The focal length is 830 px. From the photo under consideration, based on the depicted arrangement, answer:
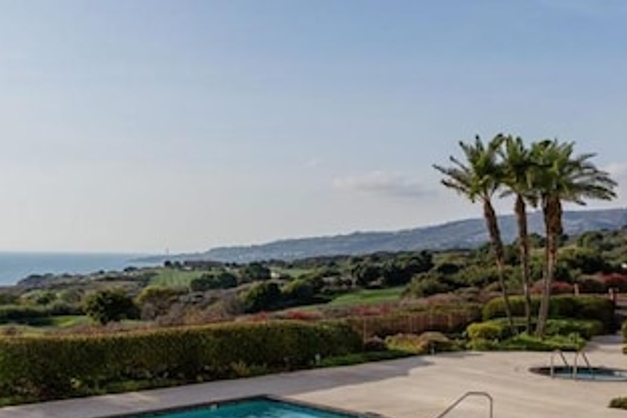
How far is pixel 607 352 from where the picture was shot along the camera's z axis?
24843 mm

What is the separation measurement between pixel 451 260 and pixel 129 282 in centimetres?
2523

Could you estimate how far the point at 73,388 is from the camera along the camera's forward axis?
54.3ft

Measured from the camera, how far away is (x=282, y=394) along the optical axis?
1683 cm

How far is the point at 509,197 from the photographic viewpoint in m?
29.1

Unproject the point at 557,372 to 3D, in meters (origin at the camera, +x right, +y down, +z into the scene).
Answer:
(5.77, 3.91, 19.95)

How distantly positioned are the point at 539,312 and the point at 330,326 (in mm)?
10920

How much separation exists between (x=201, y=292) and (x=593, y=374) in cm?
2620

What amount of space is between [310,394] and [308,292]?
26.1m

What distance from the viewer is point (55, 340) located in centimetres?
1628

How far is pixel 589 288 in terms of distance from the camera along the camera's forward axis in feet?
121

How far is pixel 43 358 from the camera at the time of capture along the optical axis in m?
15.9

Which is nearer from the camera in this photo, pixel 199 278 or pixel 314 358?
pixel 314 358

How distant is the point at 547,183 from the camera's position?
2822 cm

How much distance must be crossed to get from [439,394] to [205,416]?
15.9ft

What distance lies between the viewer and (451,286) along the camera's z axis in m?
42.5

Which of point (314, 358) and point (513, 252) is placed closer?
point (314, 358)

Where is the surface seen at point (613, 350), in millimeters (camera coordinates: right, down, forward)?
(9003, 4296, 25452)

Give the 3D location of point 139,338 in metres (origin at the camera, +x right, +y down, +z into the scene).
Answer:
(-3.75, 2.80, 17.45)

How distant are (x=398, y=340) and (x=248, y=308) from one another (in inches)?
516
